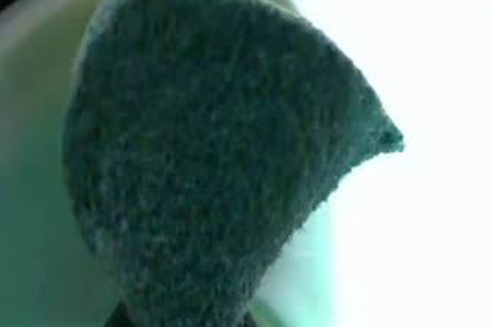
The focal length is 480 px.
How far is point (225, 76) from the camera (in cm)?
7.3
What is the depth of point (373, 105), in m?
0.080
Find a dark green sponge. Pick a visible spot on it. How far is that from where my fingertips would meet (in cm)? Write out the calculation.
Where the fingertips would meet: at (175, 305), depth ≈ 9.5 cm
Dark green sponge: at (227, 119), depth ≈ 7.3 cm
Forward = object depth - fingertip depth = 7.3 - 9.5 = -2.2 cm
Right of the fingertips ≈ 0.8 cm
Down from the fingertips ≈ -3.6 cm
Distance = sqrt(forward^2 + right^2 + down^2) = sqrt((-2.2)^2 + 0.8^2 + (-3.6)^2) = 4.3 cm
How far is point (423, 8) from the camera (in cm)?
12.6
